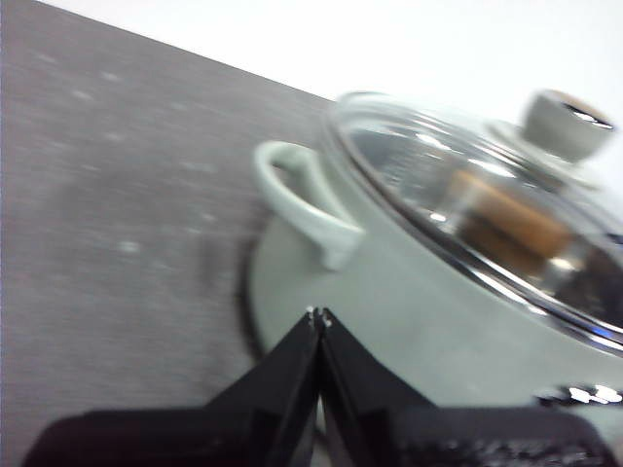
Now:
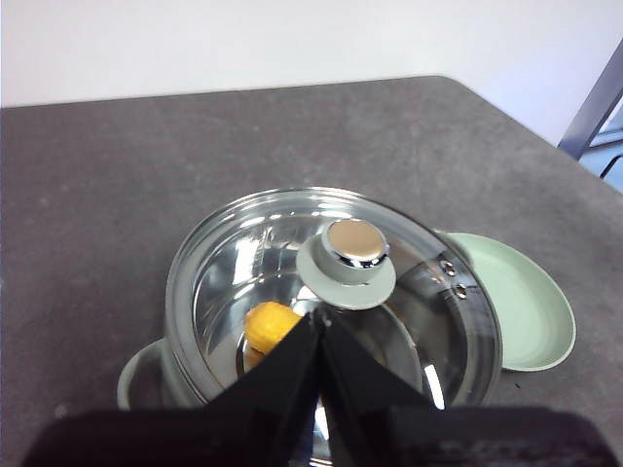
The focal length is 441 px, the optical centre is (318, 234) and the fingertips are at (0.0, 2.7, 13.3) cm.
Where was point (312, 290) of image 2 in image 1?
[519, 149]
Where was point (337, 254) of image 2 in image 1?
[565, 104]
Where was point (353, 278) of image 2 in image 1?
[575, 138]
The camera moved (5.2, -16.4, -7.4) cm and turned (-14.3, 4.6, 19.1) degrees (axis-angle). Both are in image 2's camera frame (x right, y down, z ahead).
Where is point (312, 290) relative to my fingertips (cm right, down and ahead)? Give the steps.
Match in image 1: (519, 149)
Lens distortion: small
Without the rotation = (519, 149) rotated by (14.3, -4.6, -19.1) degrees = (436, -29)
Shift in y = -29 - 290 = -319 px
Pixels from centre = -29 - 234 = -263 px
Depth = (focal length * move down - pixels from centre * move ahead) / shift = (441 * (-16.4) - (-263) * (-7.4)) / (-319) = (-7232.4 - 1946.2) / (-319) = -9178.6 / (-319) = 28.8 cm
Right of the camera = (x - centre x) * depth / focal length = (312 - 318) * 28.8 / 441 = -0.4 cm
Down from the camera = (y - centre y) * depth / focal length = (290 - 234) * 28.8 / 441 = 3.7 cm
From the fingertips = (right, down, depth) - fingertips = (-0.4, 3.7, 28.8) - (0.0, 2.7, 13.3) = (-0.4, 1.0, 15.5) cm
Between the fingers? no
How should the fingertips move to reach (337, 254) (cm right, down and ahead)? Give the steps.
Match in image 1: (565, 104)
Lens distortion: small
Without the rotation = (565, 104) rotated by (14.3, -4.6, -19.1) degrees = (471, -98)
Shift in y = -98 - 254 = -352 px
Pixels from centre = -98 - 234 = -332 px
Depth = (focal length * move down - pixels from centre * move ahead) / shift = (441 * (-16.4) - (-332) * (-7.4)) / (-352) = (-7232.4 - 2456.8) / (-352) = -9689.2 / (-352) = 27.5 cm
Right of the camera = (x - centre x) * depth / focal length = (337 - 318) * 27.5 / 441 = 1.2 cm
Down from the camera = (y - centre y) * depth / focal length = (254 - 234) * 27.5 / 441 = 1.2 cm
From the fingertips = (right, down, depth) - fingertips = (1.2, 1.2, 27.5) - (0.0, 2.7, 13.3) = (1.2, -1.5, 14.2) cm
Between the fingers? no
